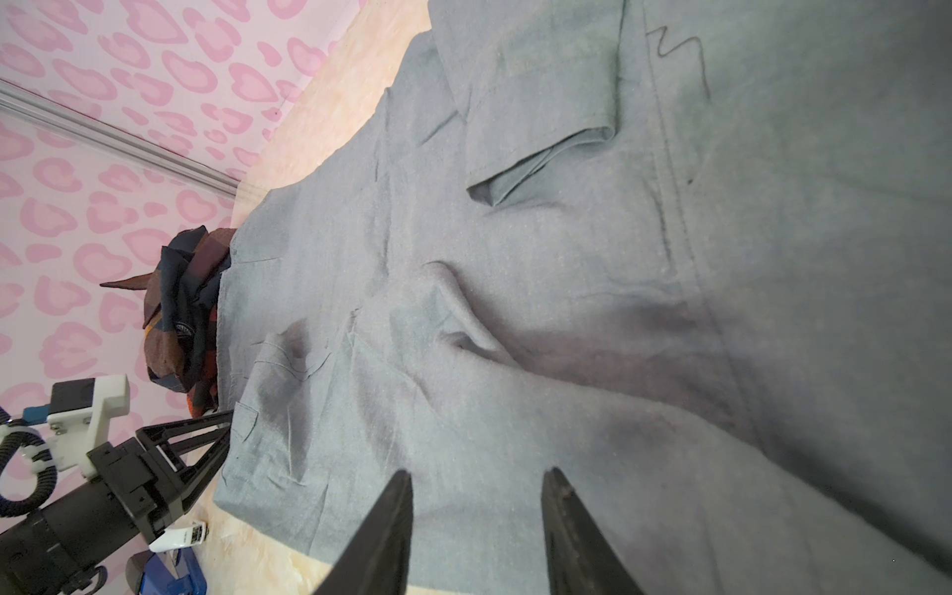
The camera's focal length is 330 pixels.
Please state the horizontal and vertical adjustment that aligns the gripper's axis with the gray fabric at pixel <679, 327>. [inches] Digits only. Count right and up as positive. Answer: (3.0, 1.0)
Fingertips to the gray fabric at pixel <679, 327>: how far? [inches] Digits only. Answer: 3.5
